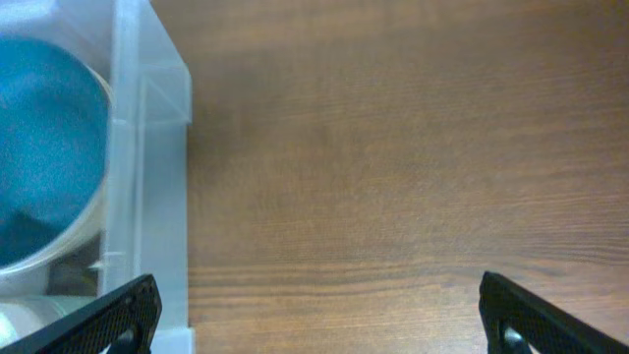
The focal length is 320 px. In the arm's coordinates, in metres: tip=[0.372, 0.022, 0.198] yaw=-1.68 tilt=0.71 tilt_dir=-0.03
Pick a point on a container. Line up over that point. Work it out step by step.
Container: at (144, 67)
Spot straight below the gripper: (328, 276)
Gap right in the picture ≈ -0.138 m
Gap up in the picture ≈ 0.154 m
Picture right, in the arm's axes = (cos(yaw), sin(yaw)) = (cos(-1.68), sin(-1.68)) = (-0.109, -0.994)
Picture up, in the arm's axes = (-sin(yaw), cos(yaw)) = (0.994, -0.109)
Move = gap right × picture right + gap up × picture up = -0.138 × (-0.109, -0.994) + 0.154 × (0.994, -0.109) = (0.168, 0.120) m
New position = tip + move = (0.372, 0.022) + (0.168, 0.120) = (0.540, 0.142) m
Length of the move = √(0.168² + 0.120²) = 0.206 m
Already lined up (within 0.02 m)? 0.206 ≥ 0.02, so no
